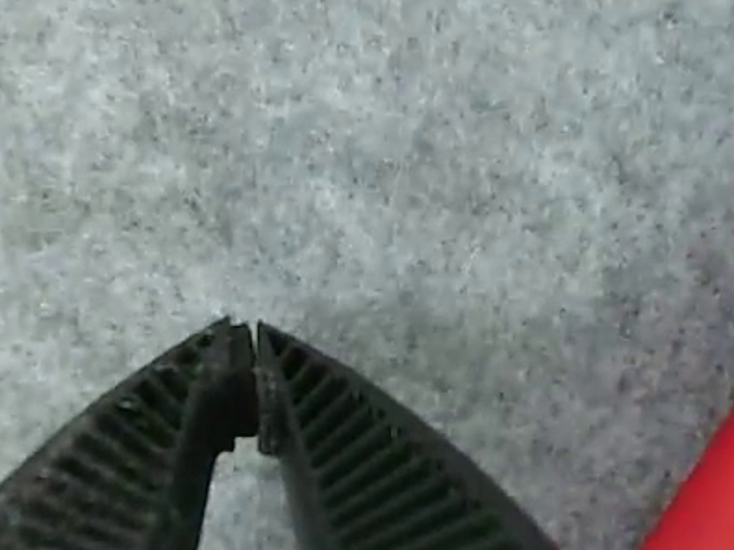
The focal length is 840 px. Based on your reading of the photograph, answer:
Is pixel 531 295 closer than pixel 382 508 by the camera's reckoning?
No

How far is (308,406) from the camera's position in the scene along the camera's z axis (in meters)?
0.113

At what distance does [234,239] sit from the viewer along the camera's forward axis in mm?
137

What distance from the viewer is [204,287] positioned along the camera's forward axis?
0.137 meters

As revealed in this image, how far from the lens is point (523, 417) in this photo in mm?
139

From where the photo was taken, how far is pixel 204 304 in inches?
5.39

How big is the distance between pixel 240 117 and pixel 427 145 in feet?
0.103

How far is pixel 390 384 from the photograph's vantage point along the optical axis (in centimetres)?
13.8

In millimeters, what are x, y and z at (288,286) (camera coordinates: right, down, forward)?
(-13, 2, 138)

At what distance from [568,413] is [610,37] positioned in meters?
0.062

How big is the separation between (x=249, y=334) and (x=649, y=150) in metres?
0.072

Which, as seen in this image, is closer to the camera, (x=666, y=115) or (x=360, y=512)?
(x=360, y=512)

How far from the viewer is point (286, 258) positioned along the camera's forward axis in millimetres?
138

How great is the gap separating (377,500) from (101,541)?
3.1cm

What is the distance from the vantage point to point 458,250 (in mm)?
139

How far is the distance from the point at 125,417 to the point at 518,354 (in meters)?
0.064

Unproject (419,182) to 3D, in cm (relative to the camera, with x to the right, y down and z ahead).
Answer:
(0.9, -1.5, 13.9)

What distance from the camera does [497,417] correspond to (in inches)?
5.46

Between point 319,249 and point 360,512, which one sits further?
point 319,249

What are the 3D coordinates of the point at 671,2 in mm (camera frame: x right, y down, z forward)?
(50, -45, 142)
